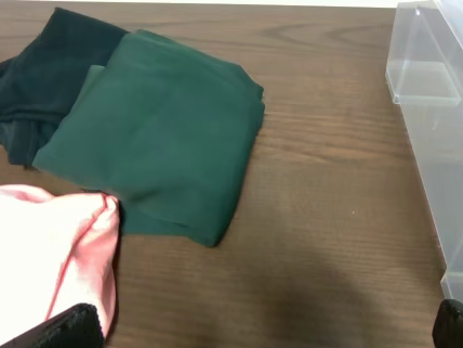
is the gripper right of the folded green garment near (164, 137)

Yes.

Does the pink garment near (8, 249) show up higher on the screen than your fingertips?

Yes.

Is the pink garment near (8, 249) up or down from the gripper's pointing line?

down

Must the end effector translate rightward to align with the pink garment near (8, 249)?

No.

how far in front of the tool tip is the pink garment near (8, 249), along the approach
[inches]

3.7

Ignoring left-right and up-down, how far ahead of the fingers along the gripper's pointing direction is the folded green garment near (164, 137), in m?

0.166

